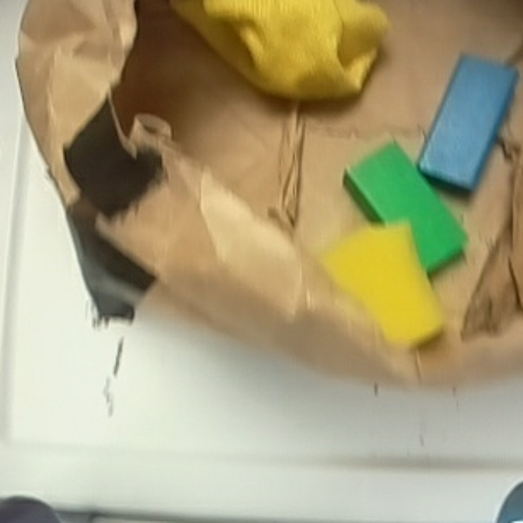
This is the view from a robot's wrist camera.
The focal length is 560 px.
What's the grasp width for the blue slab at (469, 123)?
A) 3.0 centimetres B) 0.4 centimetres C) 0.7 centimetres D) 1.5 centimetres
A) 3.0 centimetres
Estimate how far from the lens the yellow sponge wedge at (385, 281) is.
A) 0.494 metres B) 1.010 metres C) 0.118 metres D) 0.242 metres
D) 0.242 metres
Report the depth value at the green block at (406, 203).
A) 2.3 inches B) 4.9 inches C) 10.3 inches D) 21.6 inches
C) 10.3 inches
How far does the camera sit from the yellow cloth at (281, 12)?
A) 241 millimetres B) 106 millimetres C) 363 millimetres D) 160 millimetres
A) 241 millimetres
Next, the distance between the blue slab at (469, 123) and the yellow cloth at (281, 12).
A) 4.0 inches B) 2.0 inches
A) 4.0 inches
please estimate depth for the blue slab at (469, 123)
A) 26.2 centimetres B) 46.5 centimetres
A) 26.2 centimetres
